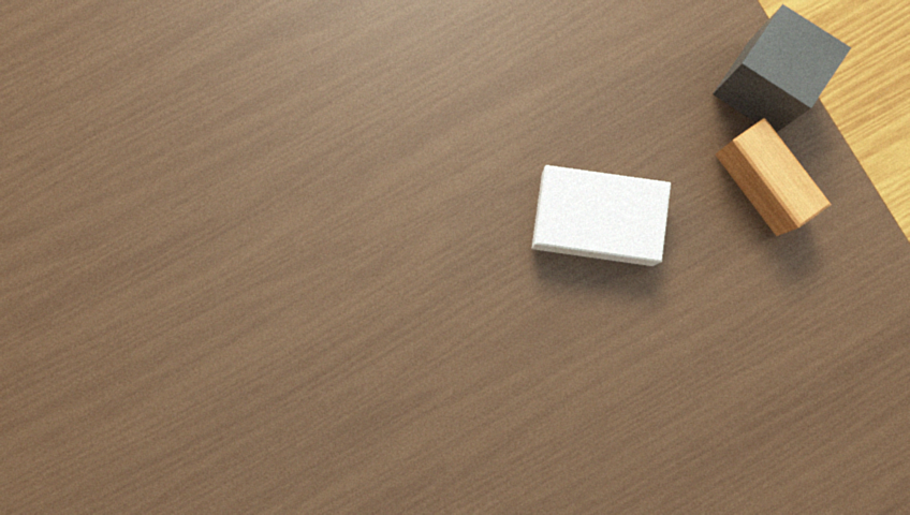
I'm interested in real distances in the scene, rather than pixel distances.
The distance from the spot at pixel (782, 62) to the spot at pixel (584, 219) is 13.6 centimetres.
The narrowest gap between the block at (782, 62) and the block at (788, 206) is 1.0 centimetres.
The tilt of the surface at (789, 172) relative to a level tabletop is 0°.
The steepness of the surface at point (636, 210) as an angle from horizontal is 0°.
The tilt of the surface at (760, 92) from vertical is 0°.
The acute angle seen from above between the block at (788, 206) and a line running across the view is 55°.
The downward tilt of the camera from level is 83°.
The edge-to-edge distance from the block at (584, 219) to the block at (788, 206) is 4.0 centimetres.
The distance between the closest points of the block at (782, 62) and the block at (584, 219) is 6.8 centimetres.
